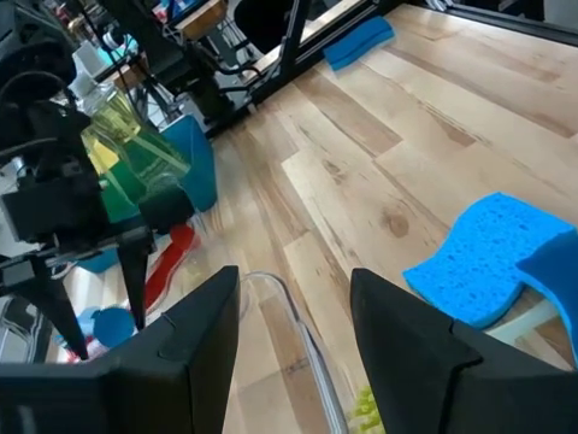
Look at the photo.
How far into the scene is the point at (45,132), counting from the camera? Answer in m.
I'd say 0.291 m.
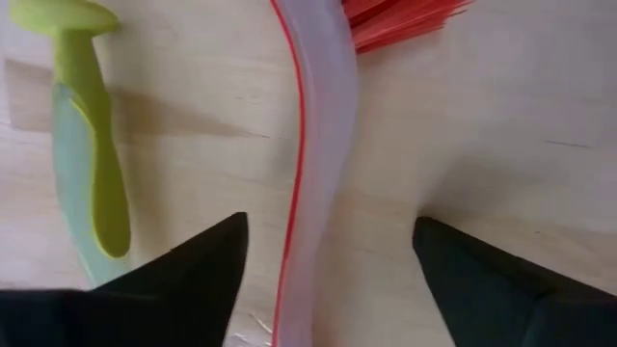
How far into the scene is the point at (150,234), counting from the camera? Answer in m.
I'd say 0.134 m.
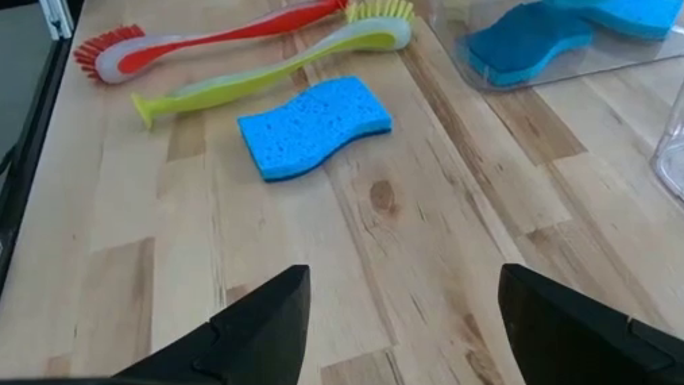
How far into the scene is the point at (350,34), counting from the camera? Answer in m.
I'd say 0.407 m.
